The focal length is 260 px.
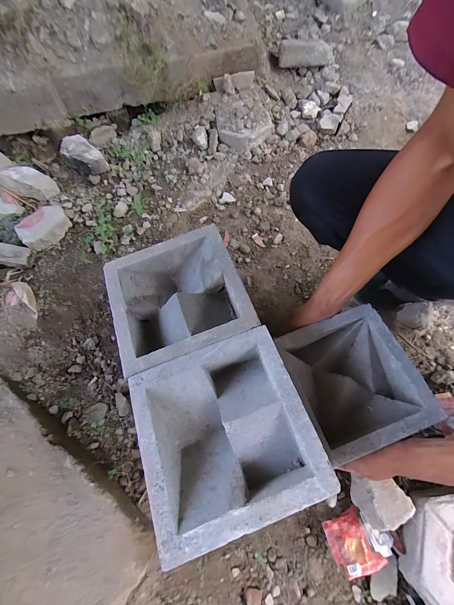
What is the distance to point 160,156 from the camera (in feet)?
3.09

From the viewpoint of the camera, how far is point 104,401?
61.7 cm

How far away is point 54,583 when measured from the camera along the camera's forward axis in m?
0.41

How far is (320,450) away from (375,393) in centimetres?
20.6

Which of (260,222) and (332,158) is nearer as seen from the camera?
(332,158)

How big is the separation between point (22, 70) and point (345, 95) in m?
1.10

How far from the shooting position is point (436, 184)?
1.016 ft

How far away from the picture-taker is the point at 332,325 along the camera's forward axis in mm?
441

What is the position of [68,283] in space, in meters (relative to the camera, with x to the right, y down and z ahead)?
(-0.462, -0.056, 0.750)

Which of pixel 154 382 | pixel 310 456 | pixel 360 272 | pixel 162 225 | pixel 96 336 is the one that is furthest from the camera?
pixel 162 225

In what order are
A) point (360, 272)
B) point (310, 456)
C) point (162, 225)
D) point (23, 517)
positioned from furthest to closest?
point (162, 225), point (23, 517), point (360, 272), point (310, 456)

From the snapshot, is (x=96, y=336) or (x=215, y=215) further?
(x=215, y=215)

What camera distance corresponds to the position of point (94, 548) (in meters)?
0.43

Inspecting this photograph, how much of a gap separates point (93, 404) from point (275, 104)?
1.23 metres

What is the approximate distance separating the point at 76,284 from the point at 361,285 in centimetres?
74.1

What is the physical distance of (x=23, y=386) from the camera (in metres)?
0.59

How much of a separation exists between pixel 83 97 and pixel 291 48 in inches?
34.96

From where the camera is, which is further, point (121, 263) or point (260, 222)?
point (260, 222)

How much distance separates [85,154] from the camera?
850 mm

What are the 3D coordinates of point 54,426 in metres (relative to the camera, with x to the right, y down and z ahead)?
(-0.360, 0.259, 0.534)

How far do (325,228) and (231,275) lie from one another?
0.628 feet

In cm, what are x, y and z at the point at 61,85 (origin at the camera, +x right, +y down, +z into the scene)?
(-49.3, -64.7, 76.5)

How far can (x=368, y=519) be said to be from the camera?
45.3cm
